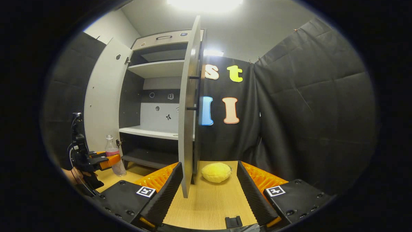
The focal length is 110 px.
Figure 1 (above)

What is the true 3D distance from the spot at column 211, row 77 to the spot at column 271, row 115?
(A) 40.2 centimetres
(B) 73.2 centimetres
B
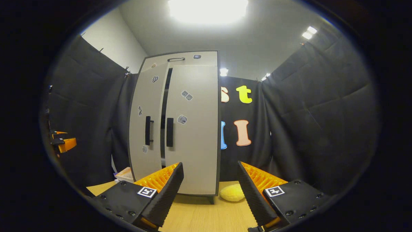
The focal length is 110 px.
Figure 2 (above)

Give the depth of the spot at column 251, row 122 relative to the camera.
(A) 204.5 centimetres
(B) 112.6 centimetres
B
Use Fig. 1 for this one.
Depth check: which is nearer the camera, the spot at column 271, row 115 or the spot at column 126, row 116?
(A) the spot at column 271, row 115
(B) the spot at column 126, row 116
B
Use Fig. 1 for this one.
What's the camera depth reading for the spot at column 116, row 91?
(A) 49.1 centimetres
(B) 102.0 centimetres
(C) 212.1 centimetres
A
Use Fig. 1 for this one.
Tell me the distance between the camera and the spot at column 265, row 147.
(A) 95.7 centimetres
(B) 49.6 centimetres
A
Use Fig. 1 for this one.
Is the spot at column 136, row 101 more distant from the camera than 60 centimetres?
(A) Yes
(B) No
A
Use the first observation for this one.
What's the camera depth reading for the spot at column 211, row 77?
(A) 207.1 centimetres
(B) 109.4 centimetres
B
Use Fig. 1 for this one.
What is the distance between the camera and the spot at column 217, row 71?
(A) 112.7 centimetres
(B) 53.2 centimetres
A
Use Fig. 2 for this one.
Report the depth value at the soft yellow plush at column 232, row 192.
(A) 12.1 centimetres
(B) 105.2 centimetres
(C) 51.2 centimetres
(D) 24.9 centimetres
C
